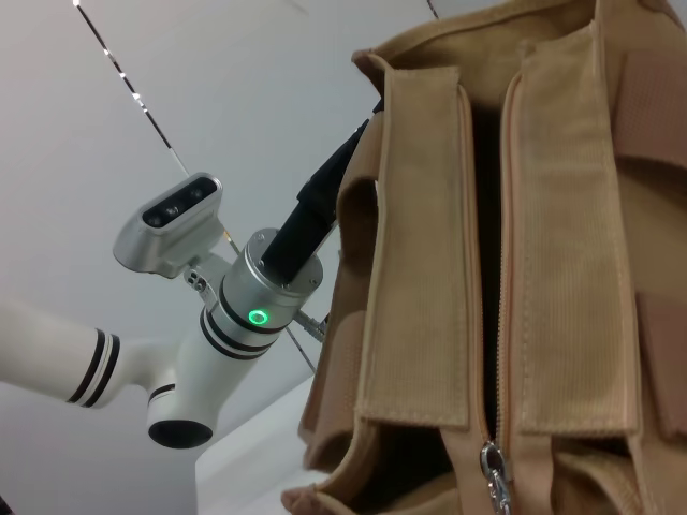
Question: Checking: how far is point [160, 113] from my camera right now, in metres? No need to be exact.
Answer: 0.80 m.

Question: How long would a straight line from point [60, 282] to point [5, 481] be, in metres? No need to be exact.
Answer: 0.24 m.

Question: What's the camera's distance to point [5, 481], in metres? No need to be exact.
Answer: 0.77 m.

Question: Can you measure point [160, 113] to point [181, 307], in metres? No need to be exact.
Answer: 0.24 m.

Question: please estimate depth for point [181, 307]
Use metres. No need to be exact.
Answer: 0.82 m.

Question: Say the depth of point [279, 147]. Use metres. No need to be exact.
Answer: 0.85 m.

